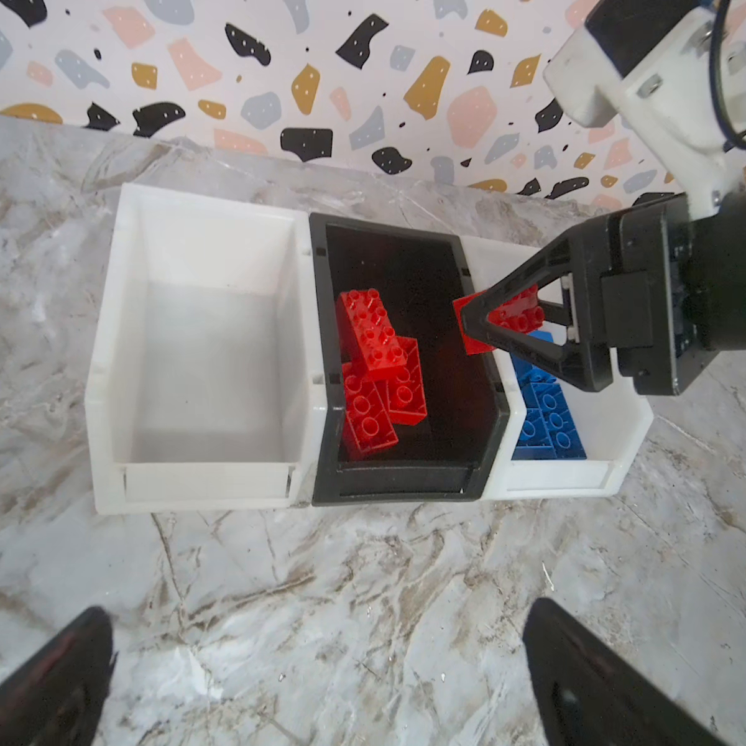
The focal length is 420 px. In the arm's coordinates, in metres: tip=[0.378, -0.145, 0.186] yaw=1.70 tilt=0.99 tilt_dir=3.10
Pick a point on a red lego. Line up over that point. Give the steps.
Red lego: pixel (518, 315)
Where the gripper would land: (236, 637)
Offset right in the image: about 0.140 m
Offset up in the image: about 0.153 m
Image right, in the arm's axes = (cos(yaw), sin(yaw)) = (cos(1.70), sin(1.70)) = (-0.129, 0.992)
Image up, in the arm's axes = (-sin(yaw), cos(yaw)) = (-0.992, -0.129)
Move = offset right * image right + offset up * image up = 0.140 * (-0.129, 0.992) + 0.153 * (-0.992, -0.129) = (-0.170, 0.119) m
Goal = tip + move = (0.378, -0.145) + (-0.170, 0.119) = (0.208, -0.026) m
Length of the move = sqrt((-0.170)^2 + 0.119^2) = 0.208 m
Lined up before moving (within 0.02 m)? 0.208 >= 0.02, so no
